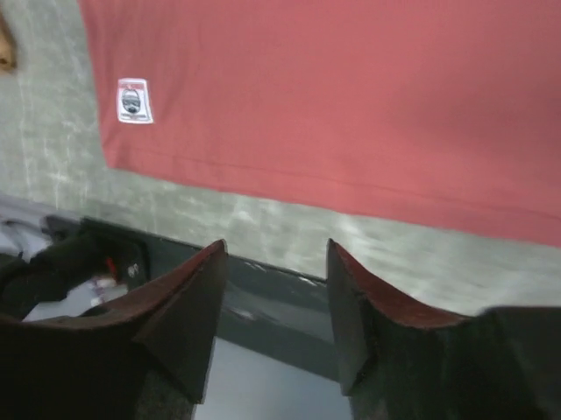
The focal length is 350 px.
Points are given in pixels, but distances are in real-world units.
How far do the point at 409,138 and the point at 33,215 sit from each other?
22.22 inches

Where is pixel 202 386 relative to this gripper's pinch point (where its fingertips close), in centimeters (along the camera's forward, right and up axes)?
(-4.3, -2.1, -3.7)

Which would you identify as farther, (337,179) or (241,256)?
(241,256)

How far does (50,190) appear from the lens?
48.2cm

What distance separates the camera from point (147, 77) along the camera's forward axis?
32.4cm

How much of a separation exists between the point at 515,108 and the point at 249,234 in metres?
0.24

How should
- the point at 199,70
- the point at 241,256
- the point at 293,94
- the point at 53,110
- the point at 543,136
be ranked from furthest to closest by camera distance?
the point at 53,110, the point at 241,256, the point at 199,70, the point at 293,94, the point at 543,136

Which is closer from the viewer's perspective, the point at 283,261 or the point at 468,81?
the point at 468,81

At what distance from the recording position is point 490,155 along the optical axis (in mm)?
220

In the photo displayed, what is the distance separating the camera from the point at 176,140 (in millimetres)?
338

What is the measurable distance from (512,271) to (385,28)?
0.617ft

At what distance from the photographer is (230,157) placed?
12.38 inches

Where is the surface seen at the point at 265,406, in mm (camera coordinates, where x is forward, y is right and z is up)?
(435, -29, -253)

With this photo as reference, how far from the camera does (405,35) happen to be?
0.22 metres

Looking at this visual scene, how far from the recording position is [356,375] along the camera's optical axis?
81 mm

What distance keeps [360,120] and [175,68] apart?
0.17 meters

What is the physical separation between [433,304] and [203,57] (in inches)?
10.98

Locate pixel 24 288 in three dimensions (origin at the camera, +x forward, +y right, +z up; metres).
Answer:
(0.363, -0.281, -0.086)

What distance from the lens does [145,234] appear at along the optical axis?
1.361 ft

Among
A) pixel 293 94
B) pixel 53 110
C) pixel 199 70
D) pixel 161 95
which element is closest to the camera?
pixel 293 94

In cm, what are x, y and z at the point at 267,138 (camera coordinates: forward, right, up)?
(29.0, -1.7, 5.9)

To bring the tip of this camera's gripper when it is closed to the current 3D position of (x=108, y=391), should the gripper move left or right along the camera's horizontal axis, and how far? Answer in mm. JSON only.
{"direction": "left", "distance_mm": 25}

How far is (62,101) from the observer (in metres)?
0.40

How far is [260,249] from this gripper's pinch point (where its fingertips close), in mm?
194

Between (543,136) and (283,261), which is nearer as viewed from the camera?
(543,136)

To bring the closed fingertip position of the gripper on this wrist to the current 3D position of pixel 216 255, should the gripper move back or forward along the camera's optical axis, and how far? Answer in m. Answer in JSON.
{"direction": "back", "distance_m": 0.021}

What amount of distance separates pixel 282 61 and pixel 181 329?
223 millimetres
